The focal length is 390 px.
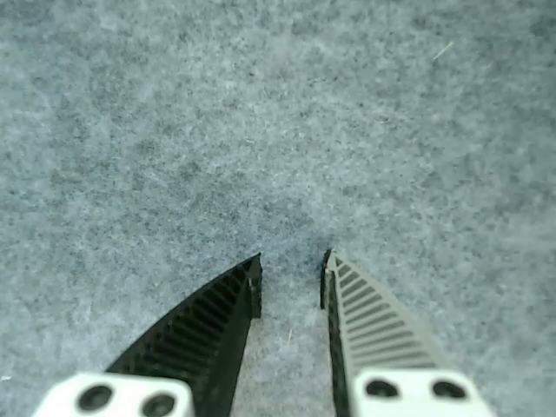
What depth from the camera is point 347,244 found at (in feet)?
0.402

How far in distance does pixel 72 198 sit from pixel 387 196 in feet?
0.327

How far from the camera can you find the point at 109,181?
126mm

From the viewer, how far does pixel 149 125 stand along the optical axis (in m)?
0.123

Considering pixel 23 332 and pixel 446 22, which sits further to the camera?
pixel 23 332

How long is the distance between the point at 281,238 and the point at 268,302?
0.022 metres

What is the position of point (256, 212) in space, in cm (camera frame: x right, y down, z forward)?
(-0.7, 0.2, 12.3)

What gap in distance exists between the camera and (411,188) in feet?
0.391

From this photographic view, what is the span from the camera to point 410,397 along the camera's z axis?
0.067m

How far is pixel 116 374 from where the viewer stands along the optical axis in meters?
0.077

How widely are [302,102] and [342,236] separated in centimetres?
4.3

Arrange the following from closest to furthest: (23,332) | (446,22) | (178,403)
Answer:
(178,403) → (446,22) → (23,332)

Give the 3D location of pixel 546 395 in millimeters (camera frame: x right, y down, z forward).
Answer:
(85, 60, 123)

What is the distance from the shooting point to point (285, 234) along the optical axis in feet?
0.405

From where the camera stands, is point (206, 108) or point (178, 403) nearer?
point (178, 403)

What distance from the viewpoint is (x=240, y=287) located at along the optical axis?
0.361ft

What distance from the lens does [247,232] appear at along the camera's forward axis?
0.124m

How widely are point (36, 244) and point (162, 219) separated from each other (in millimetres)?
43

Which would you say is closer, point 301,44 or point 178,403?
point 178,403

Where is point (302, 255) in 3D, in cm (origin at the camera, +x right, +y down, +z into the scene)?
(0.8, 1.6, 12.4)

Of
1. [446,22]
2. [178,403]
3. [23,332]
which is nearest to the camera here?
[178,403]

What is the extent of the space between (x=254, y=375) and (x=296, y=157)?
0.237 feet

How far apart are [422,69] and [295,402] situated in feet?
0.366
